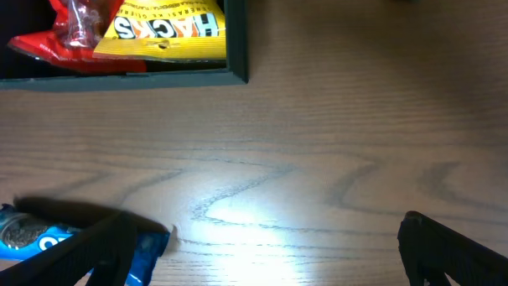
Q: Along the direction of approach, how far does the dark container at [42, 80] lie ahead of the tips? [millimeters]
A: About 125 mm.
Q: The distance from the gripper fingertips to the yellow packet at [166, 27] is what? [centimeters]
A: About 19 cm.
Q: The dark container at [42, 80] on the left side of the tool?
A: Yes.
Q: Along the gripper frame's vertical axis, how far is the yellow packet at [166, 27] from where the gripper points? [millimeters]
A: 59 mm up.
